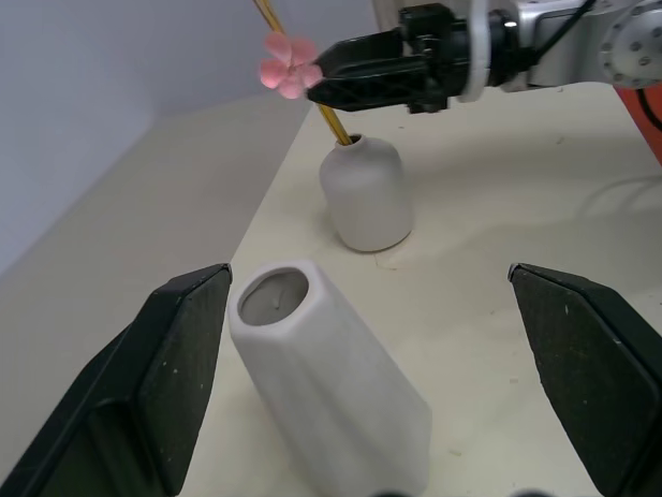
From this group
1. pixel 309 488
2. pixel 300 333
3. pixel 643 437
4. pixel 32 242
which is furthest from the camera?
pixel 32 242

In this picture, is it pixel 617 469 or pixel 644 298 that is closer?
pixel 617 469

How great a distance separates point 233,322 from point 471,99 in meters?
0.223

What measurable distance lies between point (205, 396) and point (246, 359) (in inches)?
3.01

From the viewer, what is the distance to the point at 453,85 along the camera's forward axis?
0.274 meters

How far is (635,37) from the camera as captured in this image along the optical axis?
0.244 metres

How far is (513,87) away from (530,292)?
24.2 centimetres

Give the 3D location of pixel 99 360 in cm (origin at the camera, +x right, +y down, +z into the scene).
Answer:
(-3.5, 1.7, 6.4)

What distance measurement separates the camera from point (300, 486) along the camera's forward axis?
0.241 meters

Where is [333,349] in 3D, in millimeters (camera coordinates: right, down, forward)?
(1, 38, 158)

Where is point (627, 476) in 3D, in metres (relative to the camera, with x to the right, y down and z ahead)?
(0.046, 0.035, 0.065)

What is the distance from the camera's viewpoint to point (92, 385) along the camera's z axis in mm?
60

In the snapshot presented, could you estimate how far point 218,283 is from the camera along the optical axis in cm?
9.3

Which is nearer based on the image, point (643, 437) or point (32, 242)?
point (643, 437)

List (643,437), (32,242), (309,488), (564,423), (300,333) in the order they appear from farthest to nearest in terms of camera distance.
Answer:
(32,242) → (309,488) → (300,333) → (564,423) → (643,437)

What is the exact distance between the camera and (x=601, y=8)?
249 millimetres

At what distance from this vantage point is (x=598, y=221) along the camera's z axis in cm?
31.9

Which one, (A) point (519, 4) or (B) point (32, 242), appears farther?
(B) point (32, 242)

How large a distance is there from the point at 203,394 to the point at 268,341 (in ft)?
0.217

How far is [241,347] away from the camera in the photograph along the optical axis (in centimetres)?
15.6

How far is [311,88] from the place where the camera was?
280 mm

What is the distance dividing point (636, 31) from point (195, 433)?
0.306 m

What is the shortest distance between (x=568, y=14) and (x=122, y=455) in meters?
0.313
